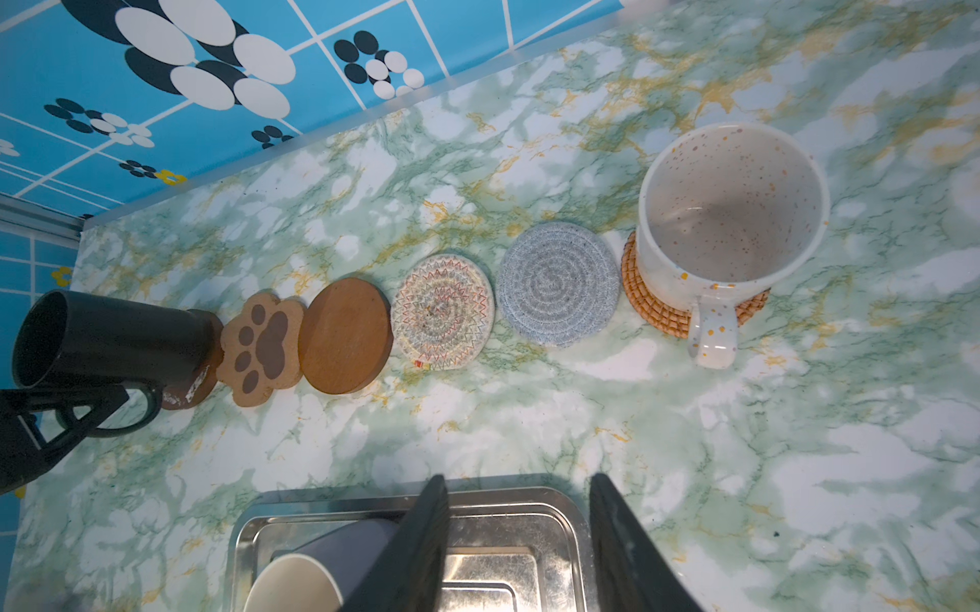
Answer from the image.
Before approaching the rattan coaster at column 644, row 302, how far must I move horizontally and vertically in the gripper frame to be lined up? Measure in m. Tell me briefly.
It's 0.107 metres to the right and 0.037 metres down.
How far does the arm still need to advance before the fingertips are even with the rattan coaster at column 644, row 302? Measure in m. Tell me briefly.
About 0.184 metres, forward only.
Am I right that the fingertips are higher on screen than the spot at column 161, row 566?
Yes.
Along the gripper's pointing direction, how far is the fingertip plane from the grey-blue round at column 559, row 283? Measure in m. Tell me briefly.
0.210 metres more.
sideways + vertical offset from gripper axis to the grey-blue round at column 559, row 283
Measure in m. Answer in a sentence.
It's 0.042 metres to the right and 0.034 metres down in the gripper's frame.
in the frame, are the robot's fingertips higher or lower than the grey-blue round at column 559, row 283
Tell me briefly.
In the frame, the robot's fingertips appear lower than the grey-blue round at column 559, row 283.
